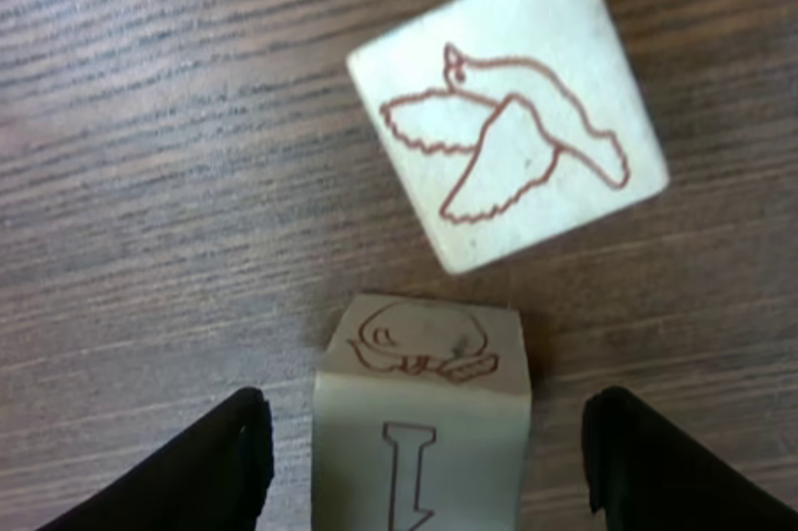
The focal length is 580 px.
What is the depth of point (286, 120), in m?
0.10
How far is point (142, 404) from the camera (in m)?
0.12
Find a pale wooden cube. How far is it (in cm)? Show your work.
Location: (496, 83)
Edge pixels: (394, 167), (626, 62)
Size in pixels = √((626 - 394)² + (167 - 62)²) = 255 px
True size ≈ 2.9 cm
Distance = focal length · true size / size in pixels = 580 · 2.9 / 255 = 6.6 cm
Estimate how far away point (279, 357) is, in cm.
11.2
